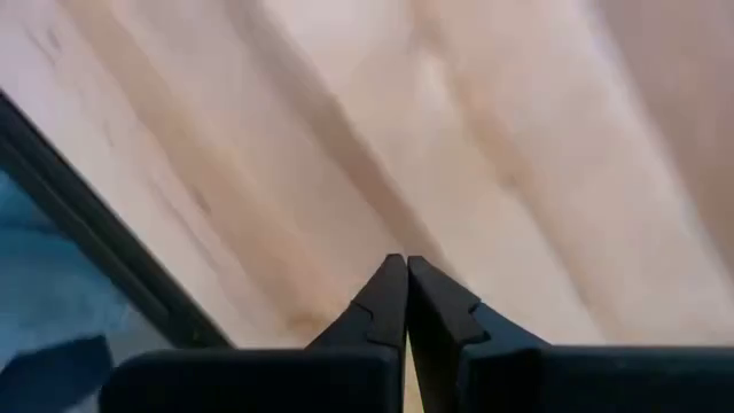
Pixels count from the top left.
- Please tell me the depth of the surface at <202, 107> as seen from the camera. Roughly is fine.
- 13 centimetres
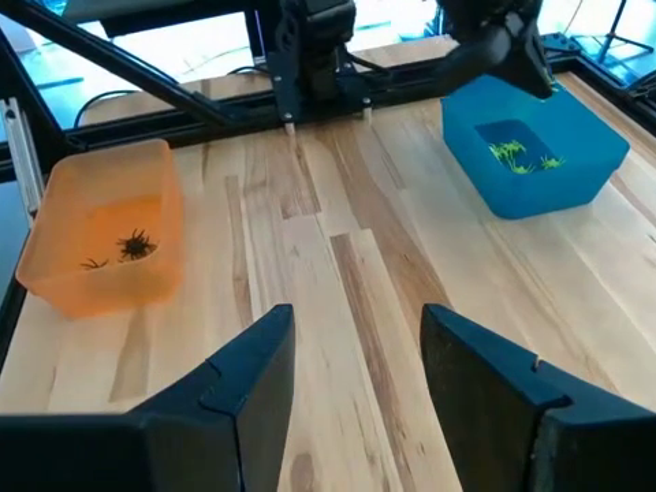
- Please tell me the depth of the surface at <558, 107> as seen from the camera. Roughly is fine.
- 50 centimetres
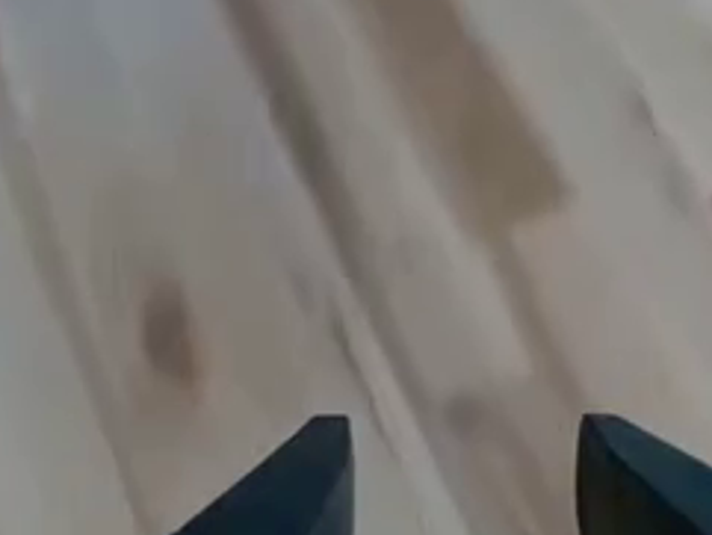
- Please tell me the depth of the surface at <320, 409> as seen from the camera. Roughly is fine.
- 32 centimetres
